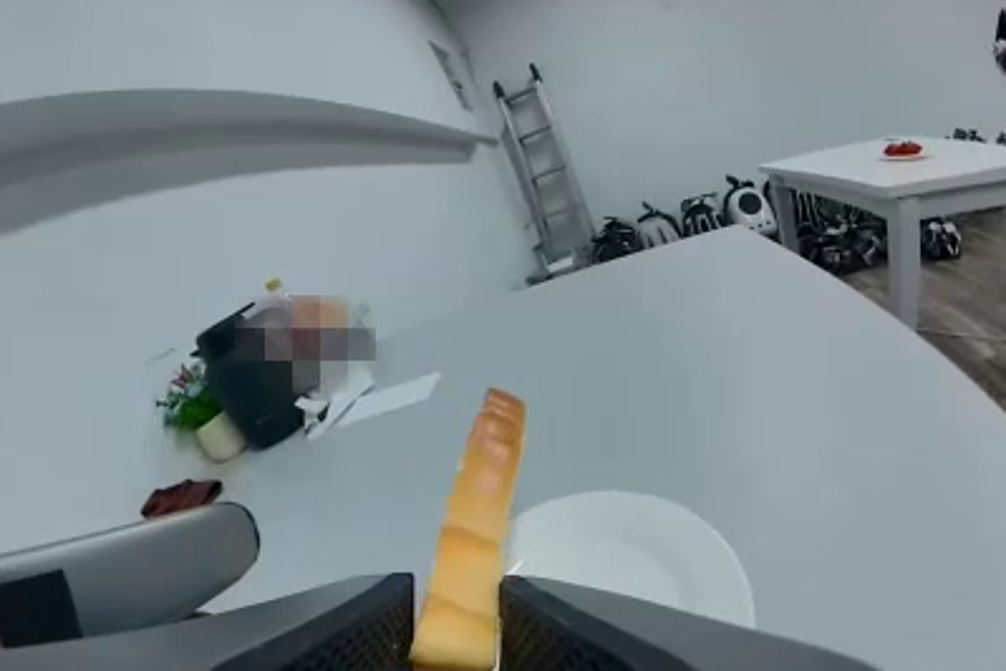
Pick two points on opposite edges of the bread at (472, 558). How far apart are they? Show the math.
True span: about 1.8 cm
Edge pixels: (437, 550), (503, 566)
Span in the image = sqrt((503 - 437)^2 + (566 - 550)^2) = 68 px
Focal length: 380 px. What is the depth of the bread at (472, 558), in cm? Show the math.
Depth = focal length * true span / span in the image = 380 * 1.8 / 68 = 10.1 cm
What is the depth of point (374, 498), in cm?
33.0
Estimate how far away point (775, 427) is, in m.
0.19
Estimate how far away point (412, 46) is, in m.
1.72
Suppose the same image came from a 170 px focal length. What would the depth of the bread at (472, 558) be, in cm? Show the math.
Depth = focal length * true span / span in the image = 170 * 1.8 / 68 = 4.5 cm
